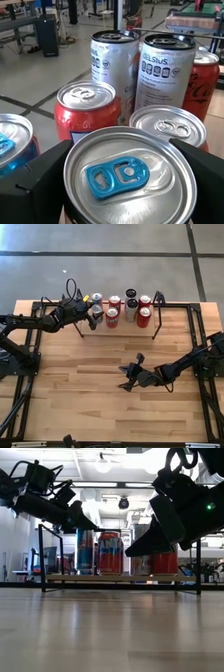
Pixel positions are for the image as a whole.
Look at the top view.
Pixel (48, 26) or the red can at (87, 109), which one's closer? the red can at (87, 109)
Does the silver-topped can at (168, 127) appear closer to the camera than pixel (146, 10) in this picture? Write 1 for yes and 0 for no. 1
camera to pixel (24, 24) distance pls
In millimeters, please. 3277 millimeters
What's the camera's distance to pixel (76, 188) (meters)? 0.081 meters
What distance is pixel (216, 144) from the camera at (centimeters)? 31.2 centimeters
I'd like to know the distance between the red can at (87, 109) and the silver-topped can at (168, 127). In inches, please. 2.7 inches
